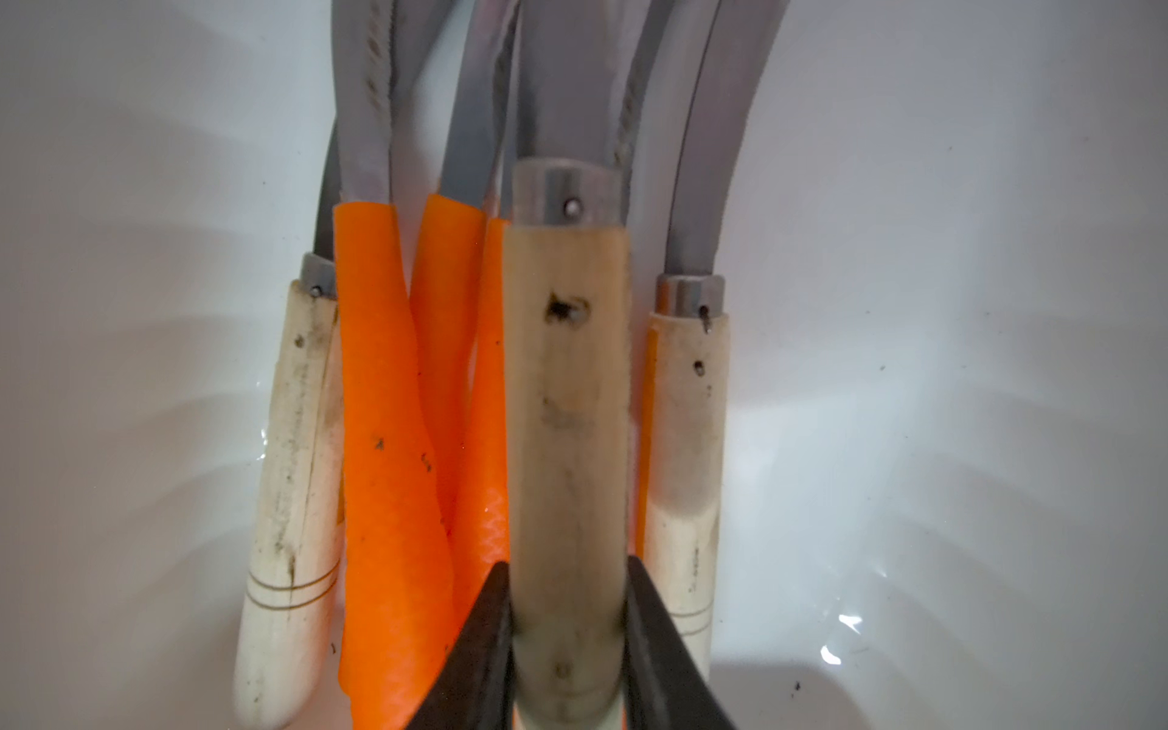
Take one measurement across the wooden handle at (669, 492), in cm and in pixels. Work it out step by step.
Physical size ≈ 2.1 cm
Edges: (640, 491), (720, 495)
Size in pixels = sqrt((720 - 640)^2 + (495 - 491)^2) = 80 px
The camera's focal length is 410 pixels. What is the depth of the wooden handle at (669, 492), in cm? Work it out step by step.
Depth = focal length * physical size / size in pixels = 410 * 2.1 / 80 = 10.8 cm
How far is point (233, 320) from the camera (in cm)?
11.4
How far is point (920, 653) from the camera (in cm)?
12.5
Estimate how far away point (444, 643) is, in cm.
10.4
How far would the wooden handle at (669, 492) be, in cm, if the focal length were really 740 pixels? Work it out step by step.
Depth = focal length * physical size / size in pixels = 740 * 2.1 / 80 = 19.4 cm
